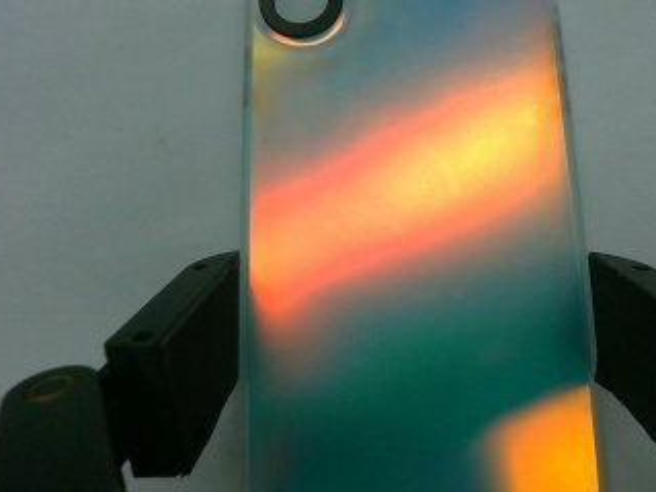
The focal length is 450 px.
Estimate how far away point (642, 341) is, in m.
0.075
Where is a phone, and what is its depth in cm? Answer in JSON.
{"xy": [415, 372], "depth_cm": 8.7}
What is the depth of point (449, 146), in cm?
9.3
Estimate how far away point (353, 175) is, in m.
0.090
